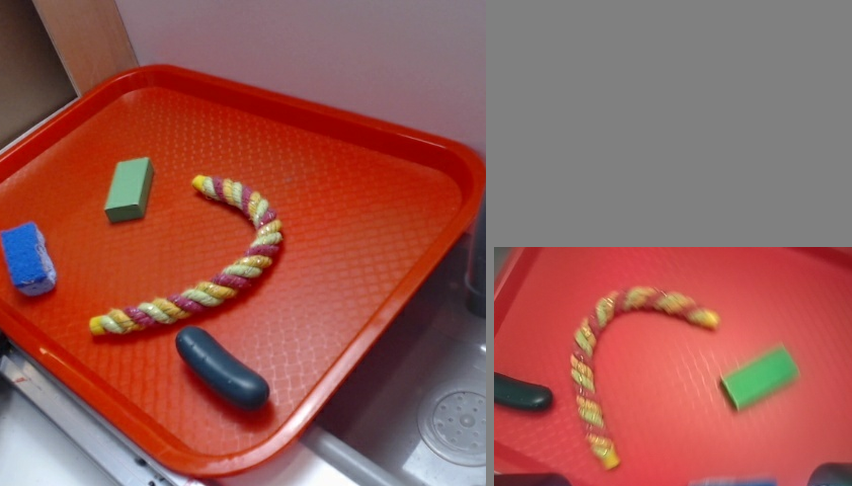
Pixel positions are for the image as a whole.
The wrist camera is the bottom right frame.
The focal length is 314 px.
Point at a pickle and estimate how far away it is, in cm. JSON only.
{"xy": [510, 392], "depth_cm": 25.4}
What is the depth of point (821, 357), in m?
0.276
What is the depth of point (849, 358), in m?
0.275
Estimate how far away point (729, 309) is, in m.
0.285
